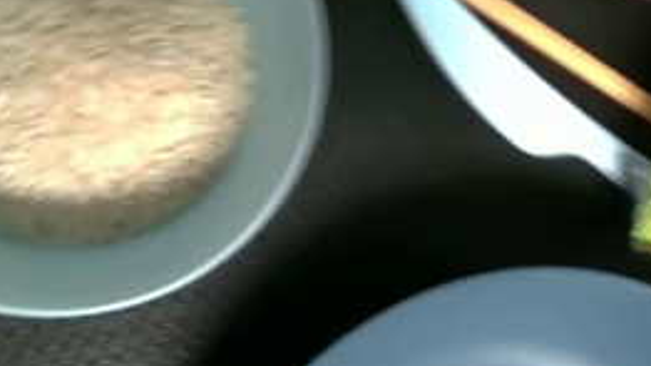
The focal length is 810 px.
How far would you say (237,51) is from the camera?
223 millimetres

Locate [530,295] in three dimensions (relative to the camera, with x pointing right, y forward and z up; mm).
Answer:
(56, 218, -30)

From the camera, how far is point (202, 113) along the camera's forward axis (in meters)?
0.219

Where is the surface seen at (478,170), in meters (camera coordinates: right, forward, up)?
(0.048, 0.252, 0.004)

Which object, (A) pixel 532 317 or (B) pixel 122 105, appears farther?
(A) pixel 532 317

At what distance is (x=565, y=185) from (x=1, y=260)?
169 mm

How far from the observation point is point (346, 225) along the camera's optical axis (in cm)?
24.3

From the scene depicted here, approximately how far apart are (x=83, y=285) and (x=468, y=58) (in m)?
0.130

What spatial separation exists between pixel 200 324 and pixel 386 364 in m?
0.055

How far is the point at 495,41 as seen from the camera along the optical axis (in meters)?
0.248

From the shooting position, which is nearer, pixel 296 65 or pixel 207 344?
pixel 296 65

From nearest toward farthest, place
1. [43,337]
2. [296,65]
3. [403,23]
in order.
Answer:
[296,65] < [43,337] < [403,23]

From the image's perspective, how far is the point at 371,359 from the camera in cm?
21.2

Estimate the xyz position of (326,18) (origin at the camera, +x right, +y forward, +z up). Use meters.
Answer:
(0.001, 0.240, 0.049)

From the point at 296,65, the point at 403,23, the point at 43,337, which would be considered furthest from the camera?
the point at 403,23

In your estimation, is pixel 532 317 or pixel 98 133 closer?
pixel 98 133

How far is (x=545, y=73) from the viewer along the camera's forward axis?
0.255 meters

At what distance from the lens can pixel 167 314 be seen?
0.762 feet

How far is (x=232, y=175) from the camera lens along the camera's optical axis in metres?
0.217

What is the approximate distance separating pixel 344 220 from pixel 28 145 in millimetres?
91

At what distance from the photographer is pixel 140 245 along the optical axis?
214 mm

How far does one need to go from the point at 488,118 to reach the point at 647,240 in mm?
62

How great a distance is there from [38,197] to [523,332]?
14.3 cm
